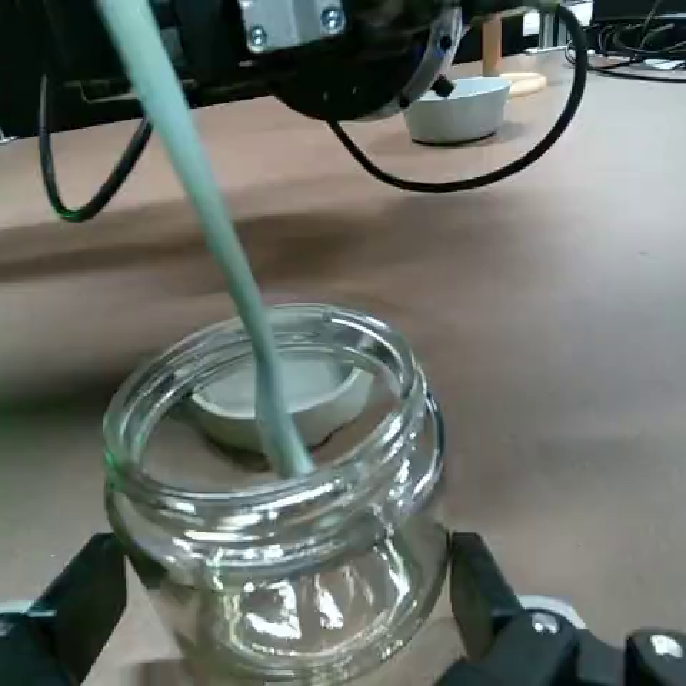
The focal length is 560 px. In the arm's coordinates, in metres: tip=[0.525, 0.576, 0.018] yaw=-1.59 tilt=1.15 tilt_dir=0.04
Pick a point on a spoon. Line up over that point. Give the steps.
Spoon: pixel (200, 186)
Going straight down, the gripper lands at: (301, 576)
Offset right in the image ≈ -0.005 m
Offset up in the image ≈ 0.020 m
Image right, in the arm's axes = (cos(yaw), sin(yaw)) = (cos(-1.59), sin(-1.59)) = (-0.019, -1.000)
Image up, in the arm's axes = (-sin(yaw), cos(yaw)) = (1.000, -0.019)
Move = offset right × image right + offset up × image up = -0.005 × (-0.019, -1.000) + 0.020 × (1.000, -0.019) = (0.020, 0.005) m
Goal = tip + move = (0.525, 0.576) + (0.020, 0.005) = (0.545, 0.581) m
Length of the move = √(0.020² + 0.005²) = 0.021 m
Already lined up (within 0.02 m)? 0.021 ≥ 0.02, so no
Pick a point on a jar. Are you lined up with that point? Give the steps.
Jar: pixel (292, 588)
Going straight down, the gripper lands at: (301, 576)
Offset right in the image ≈ 0.006 m
Offset up in the image ≈ -0.031 m
Image right, in the arm's axes = (cos(yaw), sin(yaw)) = (cos(-1.59), sin(-1.59)) = (-0.019, -1.000)
Image up, in the arm's axes = (-sin(yaw), cos(yaw)) = (1.000, -0.019)
Move = offset right × image right + offset up × image up = 0.006 × (-0.019, -1.000) + (-0.031) × (1.000, -0.019) = (-0.031, -0.005) m
Goal = tip + move = (0.525, 0.576) + (-0.031, -0.005) = (0.494, 0.571) m
Length of the move = √((-0.031)² + (-0.005)²) = 0.031 m
Lined up (within 0.02 m)? 0.031 ≥ 0.02, so no
